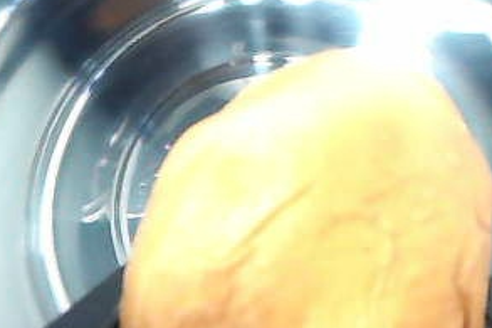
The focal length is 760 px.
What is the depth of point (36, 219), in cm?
32.8
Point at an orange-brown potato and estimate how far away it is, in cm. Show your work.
Pixel: (306, 291)
Endpoints: (126, 273), (486, 283)
Span in pixels = √((486 − 126)² + (283 − 273)²) = 360 px
Physical span ≈ 4.5 cm
Distance from the camera = focal length × physical span / span in pixels = 760 × 4.5 / 360 = 9.5 cm
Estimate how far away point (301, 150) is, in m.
0.091
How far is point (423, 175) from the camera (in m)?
0.093
